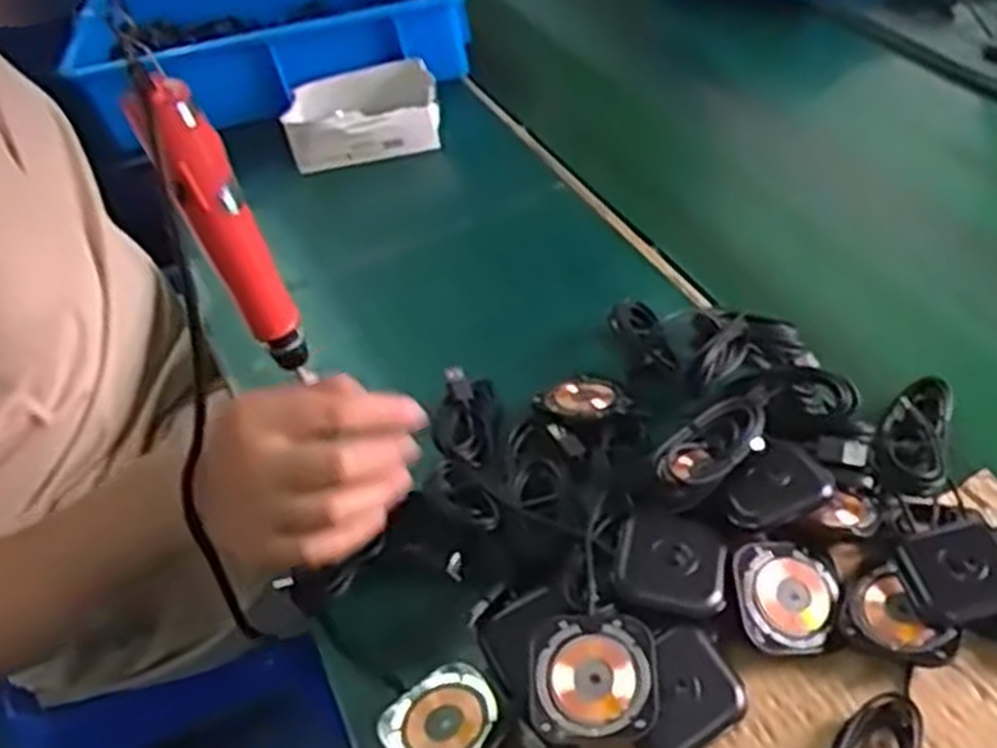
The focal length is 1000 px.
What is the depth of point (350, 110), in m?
0.950
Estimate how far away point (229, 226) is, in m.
0.571
